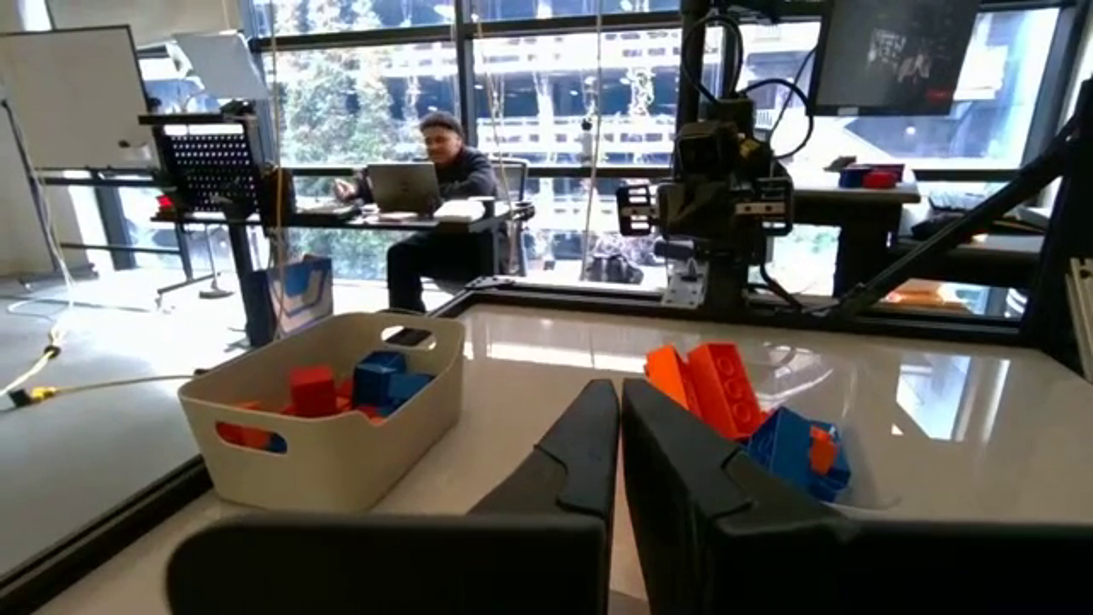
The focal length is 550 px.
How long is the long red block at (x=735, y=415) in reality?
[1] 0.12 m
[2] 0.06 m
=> [2]
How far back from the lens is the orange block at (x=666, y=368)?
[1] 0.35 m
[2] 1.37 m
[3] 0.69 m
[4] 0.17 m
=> [1]
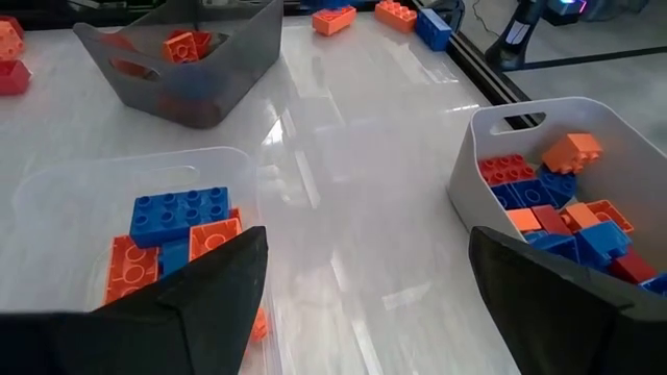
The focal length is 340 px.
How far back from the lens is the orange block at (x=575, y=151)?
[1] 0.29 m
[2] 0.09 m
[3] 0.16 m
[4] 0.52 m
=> [1]
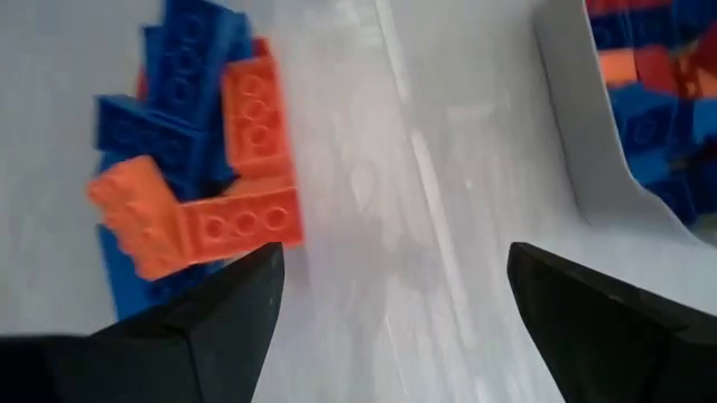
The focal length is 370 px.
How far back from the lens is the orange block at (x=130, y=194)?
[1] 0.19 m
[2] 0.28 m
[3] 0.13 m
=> [1]
